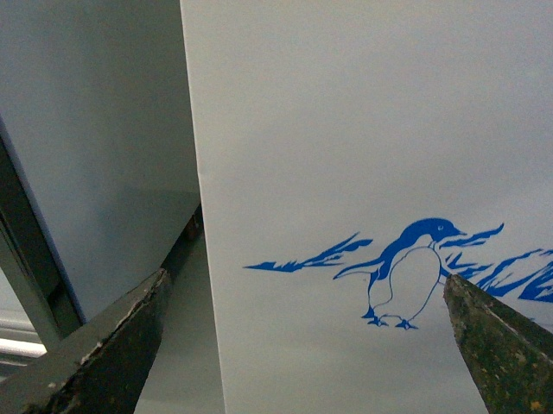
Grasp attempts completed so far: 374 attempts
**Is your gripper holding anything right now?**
No, there is nothing between your gripper's fingers.

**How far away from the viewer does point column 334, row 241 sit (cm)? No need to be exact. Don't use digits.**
Thirty centimetres

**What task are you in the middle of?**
It isn't clear what the task is, as your open gripper is just facing a plain pale panel.

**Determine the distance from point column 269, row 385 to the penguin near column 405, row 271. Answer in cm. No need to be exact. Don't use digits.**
Twenty-four centimetres

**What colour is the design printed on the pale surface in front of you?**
The design is blue.

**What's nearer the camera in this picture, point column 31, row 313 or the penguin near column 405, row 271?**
The penguin near column 405, row 271

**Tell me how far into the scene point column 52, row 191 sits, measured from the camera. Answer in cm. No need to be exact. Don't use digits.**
Forty-five centimetres

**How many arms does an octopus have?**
An octopus has eight arms.

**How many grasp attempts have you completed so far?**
You have completed 374 grasp attempts so far.

